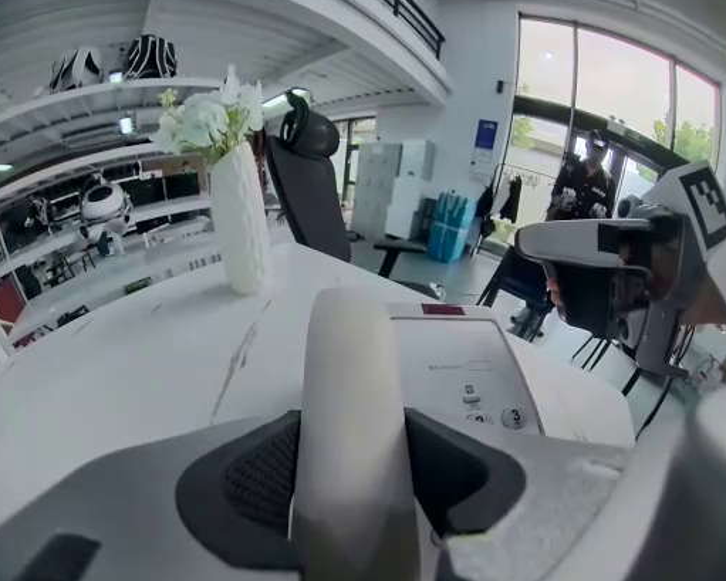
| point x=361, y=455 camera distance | 0.07 meters. |
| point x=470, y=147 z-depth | 2.44 meters. |
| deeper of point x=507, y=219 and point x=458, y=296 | Point x=507, y=219. |
